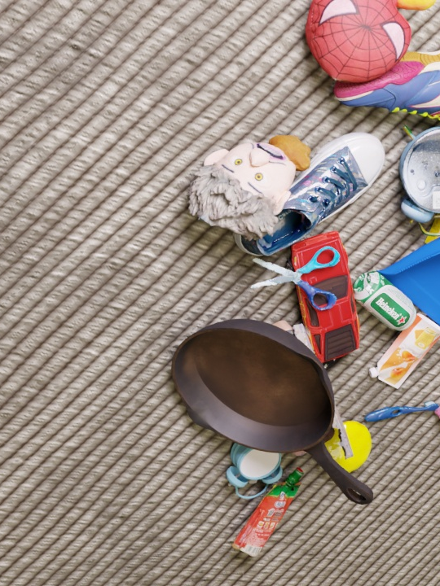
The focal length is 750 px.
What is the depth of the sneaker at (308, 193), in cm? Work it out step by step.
Opposite edges: (248, 253), (374, 136)
True size parallel to the image plane ≈ 22.5 cm
Size in pixels = √((374 - 248)² + (253 - 136)²) = 172 px
Depth = focal length × true size / size in pixels = 750 × 22.5 / 172 = 98.1 cm
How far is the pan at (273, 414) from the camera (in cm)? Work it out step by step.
Opposite edges: (179, 394), (371, 490)
True size parallel to the image plane ≈ 29.3 cm
Size in pixels = √((371 - 179)² + (490 - 394)²) = 215 px
Depth = focal length × true size / size in pixels = 750 × 29.3 / 215 = 102.2 cm
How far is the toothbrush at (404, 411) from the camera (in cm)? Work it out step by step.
Opposite edges: (364, 417), (437, 403)
True size parallel to the image plane ≈ 12.1 cm
Size in pixels = √((437 - 364)² + (417 - 403)²) = 74 px
Depth = focal length × true size / size in pixels = 750 × 12.1 / 74 = 122.6 cm
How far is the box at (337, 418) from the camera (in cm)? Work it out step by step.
Opposite edges: (280, 320), (353, 456)
True size parallel to the image plane ≈ 22.1 cm
Size in pixels = √((353 - 280)² + (456 - 320)²) = 154 px
Depth = focal length × true size / size in pixels = 750 × 22.1 / 154 = 107.6 cm
